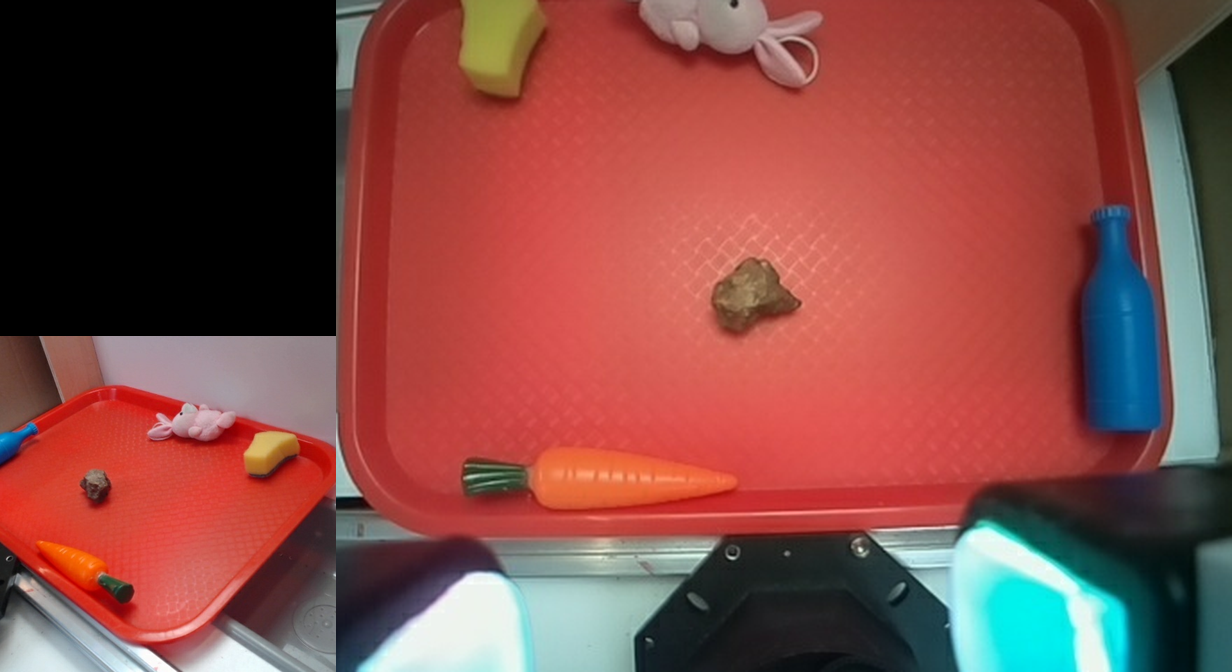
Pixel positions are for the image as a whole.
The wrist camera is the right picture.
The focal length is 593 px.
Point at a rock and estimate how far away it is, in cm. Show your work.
Location: (751, 290)
Edge pixels: (712, 308), (780, 282)
Apparent size = √((780 − 712)² + (308 − 282)²) = 73 px
Real size ≈ 3.7 cm
Distance = focal length × real size ÷ apparent size = 593 × 3.7 ÷ 73 = 30.1 cm
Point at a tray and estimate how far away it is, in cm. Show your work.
Location: (955, 144)
Edge pixels: (345, 254), (1153, 223)
Apparent size = √((1153 − 345)² + (254 − 223)²) = 809 px
Real size ≈ 42.4 cm
Distance = focal length × real size ÷ apparent size = 593 × 42.4 ÷ 809 = 31.1 cm
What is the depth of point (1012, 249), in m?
0.312
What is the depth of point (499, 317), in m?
0.307
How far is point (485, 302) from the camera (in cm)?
30.7
